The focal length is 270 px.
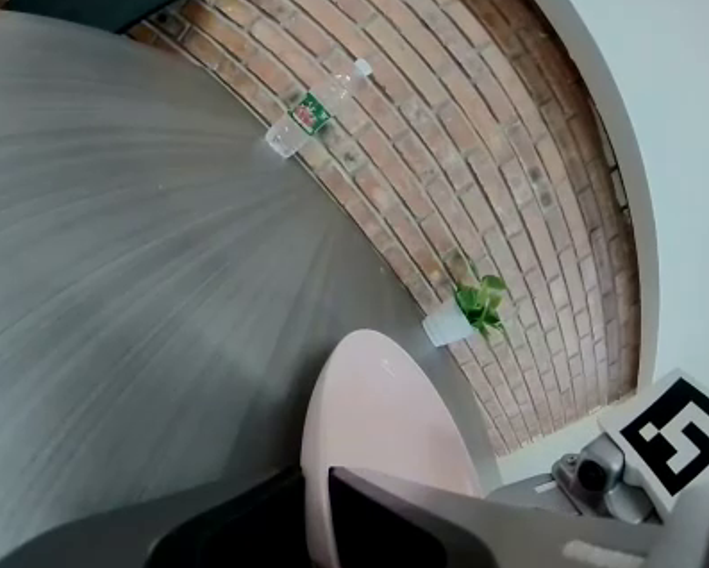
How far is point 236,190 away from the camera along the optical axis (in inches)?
9.51

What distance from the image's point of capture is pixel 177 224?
0.469 feet

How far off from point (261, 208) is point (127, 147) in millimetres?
136

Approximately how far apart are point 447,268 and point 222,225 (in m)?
0.649

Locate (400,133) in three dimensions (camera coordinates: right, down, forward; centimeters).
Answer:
(11.0, -34.4, 60.2)

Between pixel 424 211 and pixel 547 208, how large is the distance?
33.9 centimetres

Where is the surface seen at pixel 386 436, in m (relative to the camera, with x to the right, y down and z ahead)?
(0.027, 0.111, 0.178)

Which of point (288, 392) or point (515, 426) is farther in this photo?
point (515, 426)

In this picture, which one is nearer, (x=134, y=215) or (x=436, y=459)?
(x=134, y=215)

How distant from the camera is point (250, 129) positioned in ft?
1.483

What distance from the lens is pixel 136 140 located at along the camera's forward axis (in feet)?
0.508

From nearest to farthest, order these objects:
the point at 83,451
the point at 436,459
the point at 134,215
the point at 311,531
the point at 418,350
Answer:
the point at 83,451 < the point at 311,531 < the point at 134,215 < the point at 436,459 < the point at 418,350

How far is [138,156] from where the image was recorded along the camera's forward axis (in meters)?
0.147

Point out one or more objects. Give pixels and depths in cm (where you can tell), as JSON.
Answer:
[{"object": "plate", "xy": [372, 426], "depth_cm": 17.1}, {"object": "clear water bottle", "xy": [313, 108]}]

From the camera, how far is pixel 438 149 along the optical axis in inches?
24.25

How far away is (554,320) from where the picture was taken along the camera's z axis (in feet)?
2.622

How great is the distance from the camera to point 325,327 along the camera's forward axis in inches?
8.81
